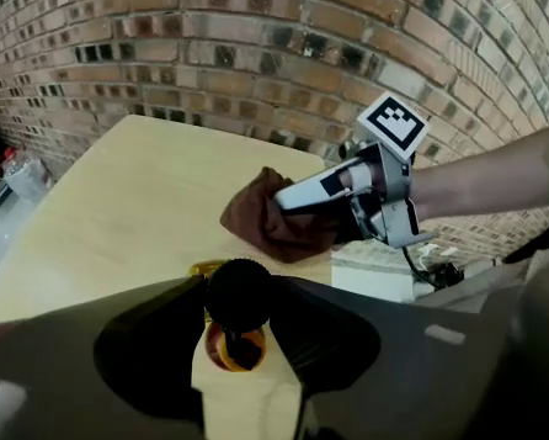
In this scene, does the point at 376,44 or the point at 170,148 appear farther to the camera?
the point at 170,148

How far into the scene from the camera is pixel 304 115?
40.6 centimetres

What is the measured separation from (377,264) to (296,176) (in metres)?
0.986

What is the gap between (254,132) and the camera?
455 millimetres

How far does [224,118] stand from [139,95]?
258mm

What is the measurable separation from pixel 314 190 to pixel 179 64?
419 millimetres

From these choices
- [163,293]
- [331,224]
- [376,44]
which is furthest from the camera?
[376,44]

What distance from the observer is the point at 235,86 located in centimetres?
34.8

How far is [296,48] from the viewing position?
0.276m

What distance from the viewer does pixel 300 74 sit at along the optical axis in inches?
12.70

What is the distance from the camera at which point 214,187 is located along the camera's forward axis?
35.3 cm

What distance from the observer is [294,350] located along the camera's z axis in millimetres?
85

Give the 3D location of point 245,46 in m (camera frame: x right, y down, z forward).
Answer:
(-0.041, -0.344, 0.271)

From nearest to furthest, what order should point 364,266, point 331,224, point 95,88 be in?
point 331,224 < point 95,88 < point 364,266

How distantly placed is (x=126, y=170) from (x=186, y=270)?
26.0 cm

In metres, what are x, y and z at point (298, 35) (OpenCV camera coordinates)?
(0.065, -0.342, 0.253)

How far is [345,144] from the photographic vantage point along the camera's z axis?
0.749ft

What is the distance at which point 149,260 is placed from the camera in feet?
0.818

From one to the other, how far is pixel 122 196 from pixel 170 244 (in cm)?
14.7

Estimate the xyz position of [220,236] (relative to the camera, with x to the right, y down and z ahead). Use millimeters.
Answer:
(-90, 29, 308)

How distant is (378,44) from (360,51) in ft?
0.134

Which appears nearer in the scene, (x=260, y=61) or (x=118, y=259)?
(x=118, y=259)
